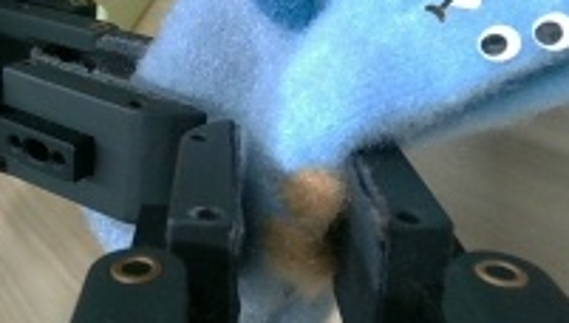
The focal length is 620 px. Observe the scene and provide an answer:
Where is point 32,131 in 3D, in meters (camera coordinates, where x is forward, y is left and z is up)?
(0.109, 0.046, 0.005)

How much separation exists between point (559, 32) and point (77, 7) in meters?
0.126

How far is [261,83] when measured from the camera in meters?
0.119

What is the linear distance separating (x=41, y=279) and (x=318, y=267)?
21.1cm

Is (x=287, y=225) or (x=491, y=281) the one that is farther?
(x=287, y=225)

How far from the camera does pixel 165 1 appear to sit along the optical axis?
291 millimetres

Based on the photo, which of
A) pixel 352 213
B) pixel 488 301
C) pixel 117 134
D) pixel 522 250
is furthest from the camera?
pixel 522 250

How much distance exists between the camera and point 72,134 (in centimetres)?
11.0

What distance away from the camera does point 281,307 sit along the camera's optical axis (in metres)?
0.093

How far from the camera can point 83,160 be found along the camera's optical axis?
0.110m

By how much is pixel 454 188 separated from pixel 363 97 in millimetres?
103

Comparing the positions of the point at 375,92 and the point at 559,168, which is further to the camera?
the point at 559,168

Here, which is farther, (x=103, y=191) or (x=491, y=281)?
(x=103, y=191)

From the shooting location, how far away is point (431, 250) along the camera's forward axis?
0.222 feet

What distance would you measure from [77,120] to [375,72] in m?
0.056

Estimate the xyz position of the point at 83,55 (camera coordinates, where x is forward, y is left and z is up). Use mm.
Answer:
(148, 50, 26)

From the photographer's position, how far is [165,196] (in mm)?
111

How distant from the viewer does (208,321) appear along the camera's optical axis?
68 millimetres

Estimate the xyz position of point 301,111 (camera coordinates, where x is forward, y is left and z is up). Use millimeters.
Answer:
(88, -2, 7)

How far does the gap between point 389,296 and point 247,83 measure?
6.3 cm

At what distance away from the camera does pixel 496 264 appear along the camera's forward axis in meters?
0.065

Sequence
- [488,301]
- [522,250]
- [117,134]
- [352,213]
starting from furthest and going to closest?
[522,250] → [117,134] → [352,213] → [488,301]

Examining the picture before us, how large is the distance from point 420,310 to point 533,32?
0.132 feet
